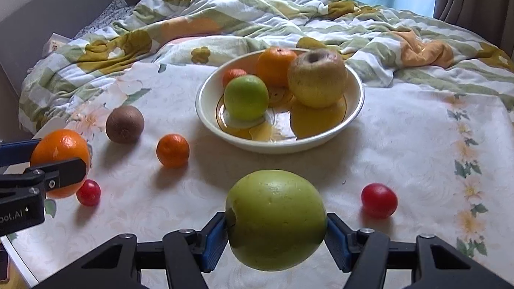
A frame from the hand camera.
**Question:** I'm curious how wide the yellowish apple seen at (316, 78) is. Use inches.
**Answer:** 2.6 in wide.

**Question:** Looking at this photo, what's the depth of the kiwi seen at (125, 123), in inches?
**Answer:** 11.9 in.

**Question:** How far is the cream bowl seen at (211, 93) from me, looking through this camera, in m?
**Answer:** About 0.341 m from the camera.

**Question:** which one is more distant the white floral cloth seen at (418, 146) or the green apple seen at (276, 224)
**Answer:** The white floral cloth is the farther one.

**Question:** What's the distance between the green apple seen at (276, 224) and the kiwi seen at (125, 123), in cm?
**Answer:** Approximately 27.5 cm.

